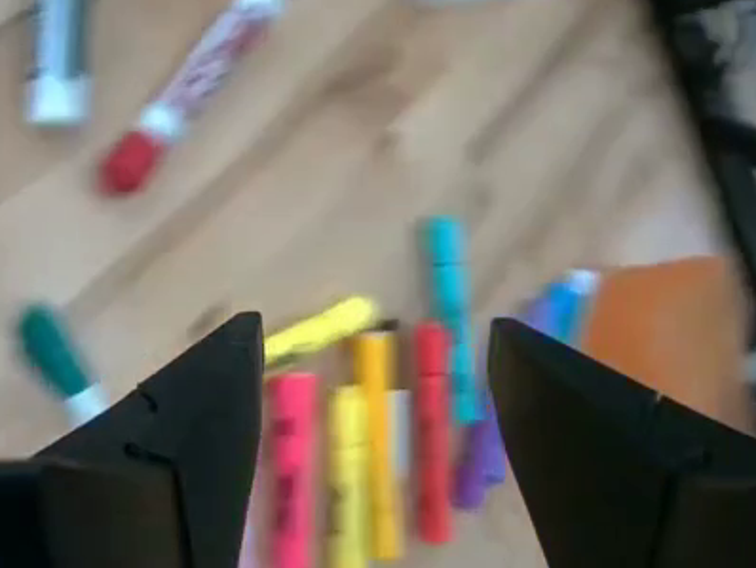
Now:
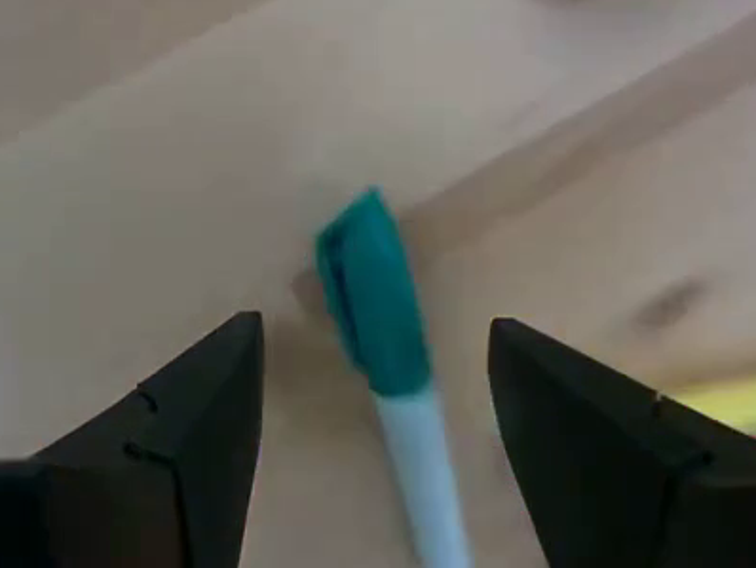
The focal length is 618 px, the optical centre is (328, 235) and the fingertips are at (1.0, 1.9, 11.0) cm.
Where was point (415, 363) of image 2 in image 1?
[82, 377]
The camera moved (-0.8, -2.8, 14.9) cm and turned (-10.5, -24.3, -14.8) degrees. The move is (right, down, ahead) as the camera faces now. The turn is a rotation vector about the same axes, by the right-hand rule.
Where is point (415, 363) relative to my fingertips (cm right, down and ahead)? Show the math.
Match in image 1: (82, 377)
Lens distortion: small
Corrected for the turn = (82, 377) rotated by (10.5, 24.3, 14.8) degrees = (345, 226)
Parallax in y = 226 - 363 = -137 px
Pixels from centre = 226 - 235 = -9 px
Depth = (focal length * move down - pixels from centre * move ahead) / parallax = (618 * (-2.8) - (-9) * 14.9) / (-137) = (-1730.4 - (-134.1)) / (-137) = -1596.3 / (-137) = 11.7 cm
Right of the camera = (x - centre x) * depth / focal length = (415 - 328) * 11.7 / 618 = 1.6 cm
Down from the camera = (y - centre y) * depth / focal length = (363 - 235) * 11.7 / 618 = 2.4 cm
From the fingertips = (right, down, depth) - fingertips = (1.6, 2.4, 11.7) - (1.0, 1.9, 11.0) = (0.6, 0.5, 0.7) cm
If I closed now, would that point be between the fingertips? maybe
